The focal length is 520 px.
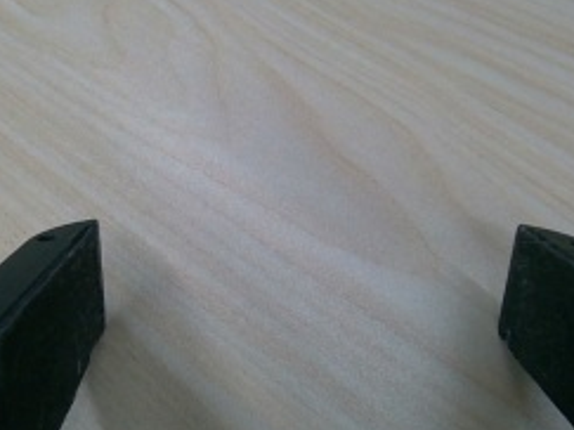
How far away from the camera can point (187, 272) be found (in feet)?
0.35

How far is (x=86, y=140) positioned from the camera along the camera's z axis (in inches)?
4.80

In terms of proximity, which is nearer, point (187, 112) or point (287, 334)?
point (287, 334)

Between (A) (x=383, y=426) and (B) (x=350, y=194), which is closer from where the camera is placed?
(A) (x=383, y=426)

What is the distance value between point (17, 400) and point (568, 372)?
0.07m

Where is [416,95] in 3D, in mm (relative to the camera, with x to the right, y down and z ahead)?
(33, -31, 134)

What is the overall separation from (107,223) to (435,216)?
73 mm

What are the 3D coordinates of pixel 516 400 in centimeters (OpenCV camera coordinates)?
(4.3, 3.5, 10.0)

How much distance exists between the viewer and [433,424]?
9.7 cm

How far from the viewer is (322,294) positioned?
4.23 inches

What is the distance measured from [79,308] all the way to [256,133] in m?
0.06

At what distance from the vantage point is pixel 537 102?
13.6 cm

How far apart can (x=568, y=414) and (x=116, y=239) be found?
0.287 feet

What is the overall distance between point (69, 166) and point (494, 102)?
107 mm

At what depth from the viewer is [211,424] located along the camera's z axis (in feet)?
0.31

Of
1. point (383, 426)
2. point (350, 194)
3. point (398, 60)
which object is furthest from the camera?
point (398, 60)

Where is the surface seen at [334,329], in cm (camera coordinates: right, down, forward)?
(0.9, 2.3, 10.4)

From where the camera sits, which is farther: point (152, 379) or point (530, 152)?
point (530, 152)

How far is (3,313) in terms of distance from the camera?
0.06 m

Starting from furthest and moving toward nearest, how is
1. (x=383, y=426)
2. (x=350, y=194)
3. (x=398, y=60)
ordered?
1. (x=398, y=60)
2. (x=350, y=194)
3. (x=383, y=426)

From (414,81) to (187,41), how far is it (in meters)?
0.06

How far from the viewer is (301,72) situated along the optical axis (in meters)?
0.14

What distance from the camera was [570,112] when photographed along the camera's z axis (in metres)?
0.13
